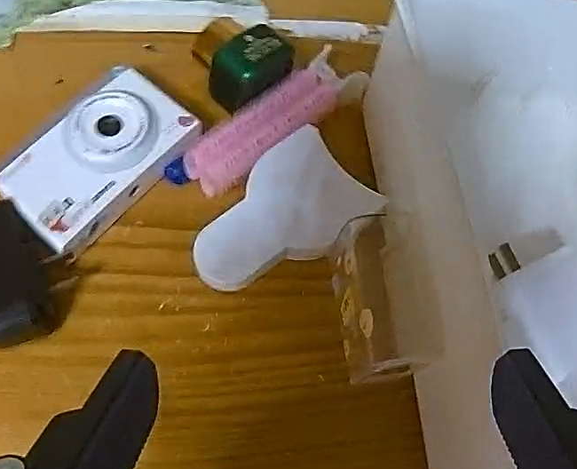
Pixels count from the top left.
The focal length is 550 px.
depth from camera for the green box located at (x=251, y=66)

9.7 inches.

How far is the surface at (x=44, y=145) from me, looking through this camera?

9.0 inches.

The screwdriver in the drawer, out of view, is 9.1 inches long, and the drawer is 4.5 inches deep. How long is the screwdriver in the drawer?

9.1 inches.

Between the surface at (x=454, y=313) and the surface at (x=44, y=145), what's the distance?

7.4 inches.

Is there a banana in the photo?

No, there is no banana in view.

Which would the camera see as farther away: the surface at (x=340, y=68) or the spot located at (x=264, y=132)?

The surface at (x=340, y=68).

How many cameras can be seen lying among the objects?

One camera.

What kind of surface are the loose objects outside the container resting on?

They are resting on a brown wooden surface with visible grain.

